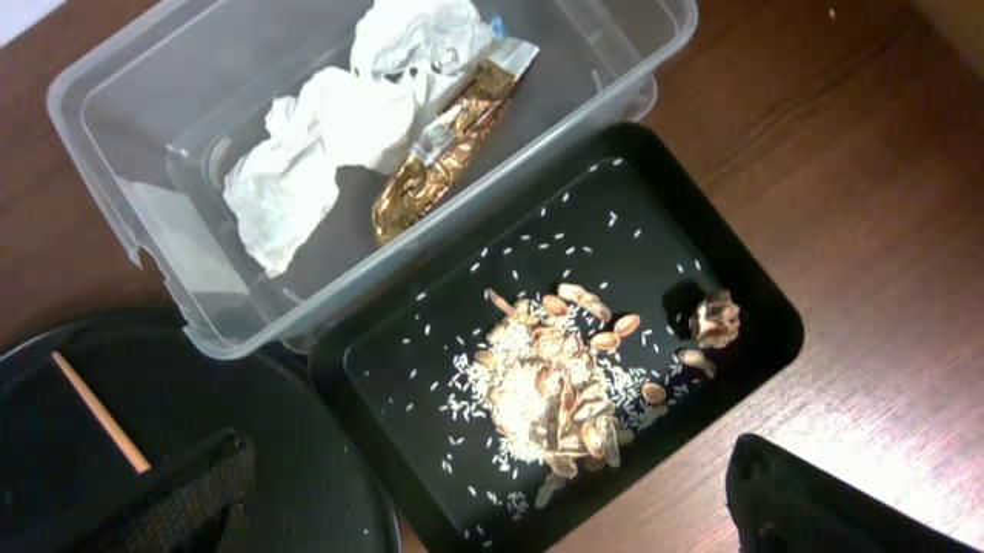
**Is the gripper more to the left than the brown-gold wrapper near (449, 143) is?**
Nope

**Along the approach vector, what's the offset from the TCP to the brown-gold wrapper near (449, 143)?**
273 mm

